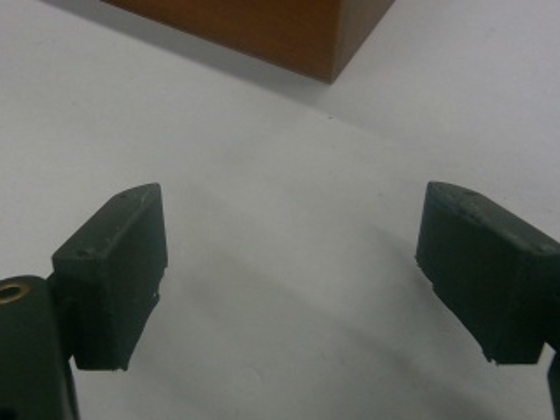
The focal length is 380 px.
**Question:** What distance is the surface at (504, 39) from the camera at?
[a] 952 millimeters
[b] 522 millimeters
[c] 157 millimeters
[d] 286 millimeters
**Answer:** c

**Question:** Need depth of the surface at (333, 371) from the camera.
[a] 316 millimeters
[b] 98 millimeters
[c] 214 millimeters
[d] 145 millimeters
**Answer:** b

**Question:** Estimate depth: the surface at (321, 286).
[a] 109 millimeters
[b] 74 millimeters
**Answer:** a

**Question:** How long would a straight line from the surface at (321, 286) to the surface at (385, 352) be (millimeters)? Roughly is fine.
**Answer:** 24 millimeters

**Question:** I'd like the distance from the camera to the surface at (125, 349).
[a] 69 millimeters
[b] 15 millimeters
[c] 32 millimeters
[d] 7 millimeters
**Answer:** a

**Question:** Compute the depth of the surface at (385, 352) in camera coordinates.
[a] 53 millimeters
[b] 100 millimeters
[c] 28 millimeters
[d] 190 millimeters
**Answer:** b

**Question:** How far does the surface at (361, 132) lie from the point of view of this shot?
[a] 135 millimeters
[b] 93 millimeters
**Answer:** a

